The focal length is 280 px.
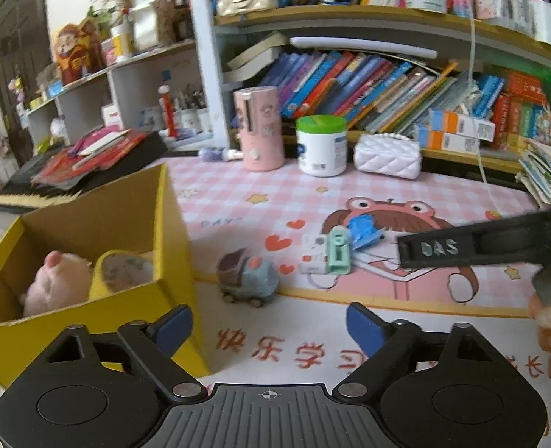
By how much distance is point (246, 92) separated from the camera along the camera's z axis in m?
0.469

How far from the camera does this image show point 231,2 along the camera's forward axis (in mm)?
444

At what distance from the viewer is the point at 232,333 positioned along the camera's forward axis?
0.818 feet

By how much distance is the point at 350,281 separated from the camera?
0.291 metres

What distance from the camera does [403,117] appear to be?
542mm

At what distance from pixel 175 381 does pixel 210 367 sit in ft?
0.600

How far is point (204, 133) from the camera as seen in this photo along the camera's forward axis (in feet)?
2.625

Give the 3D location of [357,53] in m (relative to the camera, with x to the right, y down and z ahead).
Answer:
(0.177, -0.371, 0.516)

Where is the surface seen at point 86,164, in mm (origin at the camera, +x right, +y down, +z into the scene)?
(-482, -159, 597)

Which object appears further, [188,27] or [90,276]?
[188,27]

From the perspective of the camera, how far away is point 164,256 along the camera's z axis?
17.5 cm

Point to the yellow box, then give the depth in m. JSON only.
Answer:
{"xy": [81, 220], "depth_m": 0.303}

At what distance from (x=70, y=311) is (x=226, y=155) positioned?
512 mm

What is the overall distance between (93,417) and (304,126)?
486 mm

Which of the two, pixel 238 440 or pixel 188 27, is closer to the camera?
pixel 238 440

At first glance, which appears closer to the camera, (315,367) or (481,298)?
(315,367)

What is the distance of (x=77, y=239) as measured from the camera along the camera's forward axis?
1.016ft

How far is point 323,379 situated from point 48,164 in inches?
39.34
